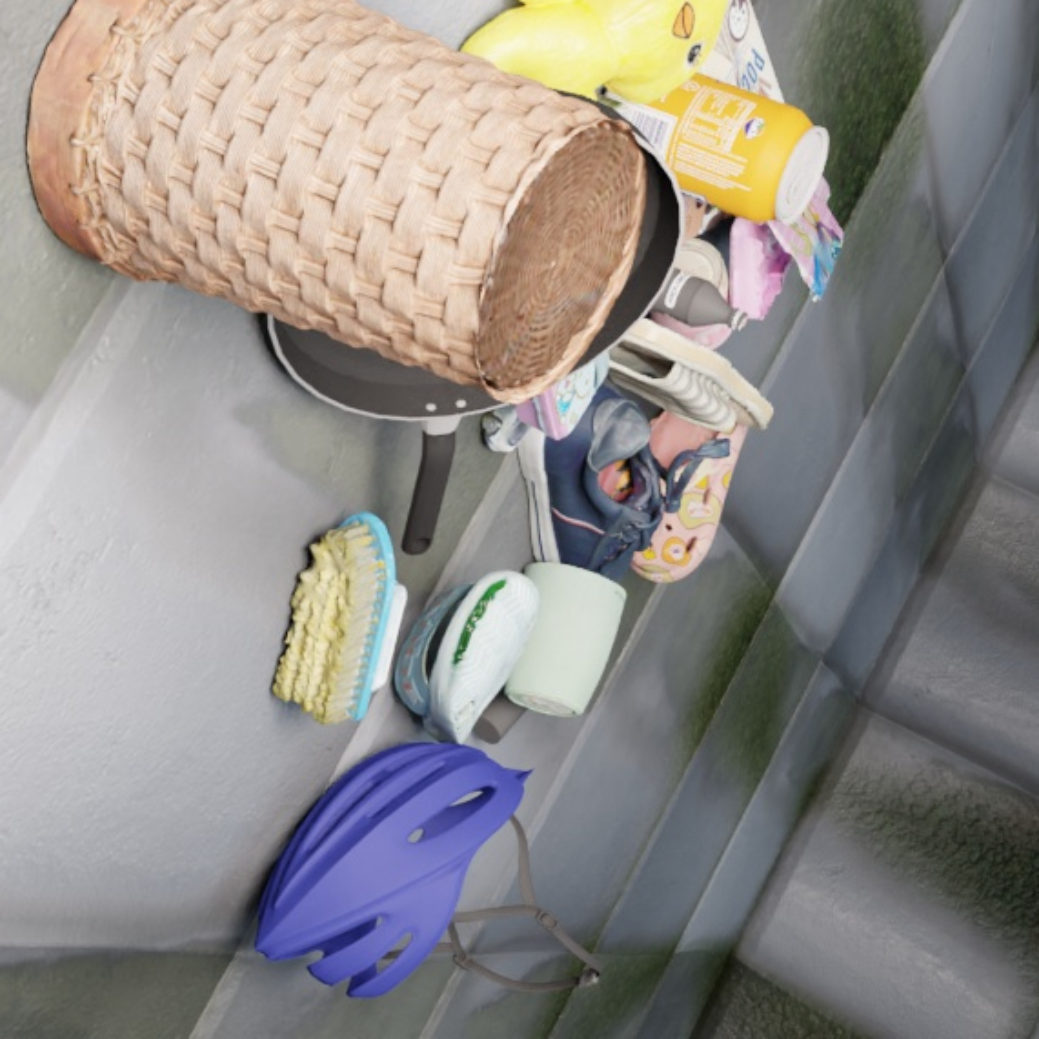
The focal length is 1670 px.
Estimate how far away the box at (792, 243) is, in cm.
136.0
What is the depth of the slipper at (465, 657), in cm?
119.9
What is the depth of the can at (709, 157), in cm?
110.8
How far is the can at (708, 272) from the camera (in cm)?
131.3
